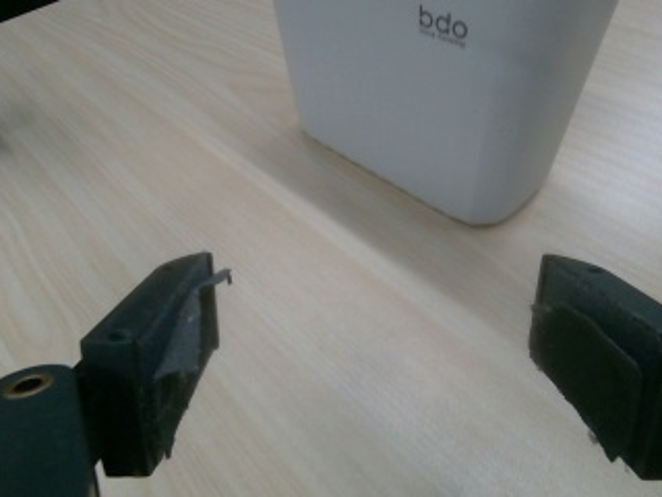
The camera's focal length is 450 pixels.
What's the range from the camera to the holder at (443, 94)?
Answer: Approximately 0.173 m
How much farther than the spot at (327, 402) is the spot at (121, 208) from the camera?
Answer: Approximately 0.079 m
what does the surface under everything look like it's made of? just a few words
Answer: light wood or wood-look laminate
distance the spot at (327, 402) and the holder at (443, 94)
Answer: Approximately 0.127 m
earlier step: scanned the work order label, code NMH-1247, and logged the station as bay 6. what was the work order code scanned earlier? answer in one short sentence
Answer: the work order code was NMH-1247.
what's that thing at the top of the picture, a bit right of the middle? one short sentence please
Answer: it's a pale grey container with rounded corners.
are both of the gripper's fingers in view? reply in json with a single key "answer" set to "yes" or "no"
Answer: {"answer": "yes"}
